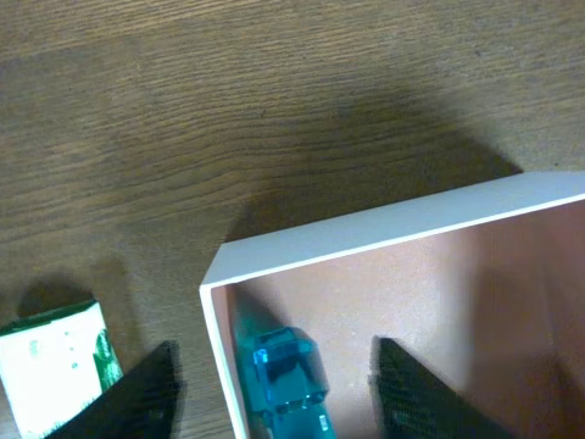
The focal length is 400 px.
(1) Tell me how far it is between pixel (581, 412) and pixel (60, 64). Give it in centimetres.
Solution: 37 cm
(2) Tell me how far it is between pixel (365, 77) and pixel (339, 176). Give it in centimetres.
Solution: 6 cm
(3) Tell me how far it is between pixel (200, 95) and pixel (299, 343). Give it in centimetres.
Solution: 15 cm
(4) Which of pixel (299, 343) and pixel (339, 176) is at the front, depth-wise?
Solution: pixel (299, 343)
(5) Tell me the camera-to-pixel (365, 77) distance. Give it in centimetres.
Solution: 23 cm
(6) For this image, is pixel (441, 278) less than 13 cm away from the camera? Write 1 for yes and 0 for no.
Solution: 0
